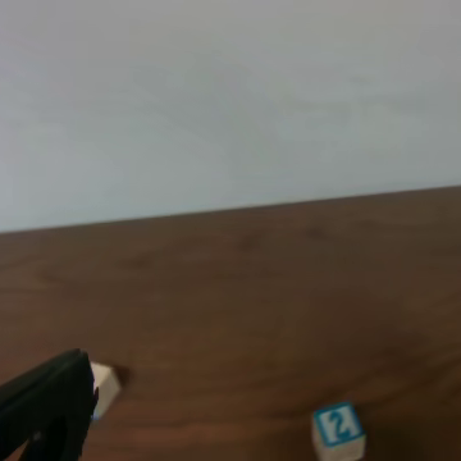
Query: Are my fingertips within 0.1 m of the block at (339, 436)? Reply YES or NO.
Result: NO.
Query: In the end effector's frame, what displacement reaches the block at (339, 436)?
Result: Right 0.035 m, down 0.181 m, forward 0.132 m.
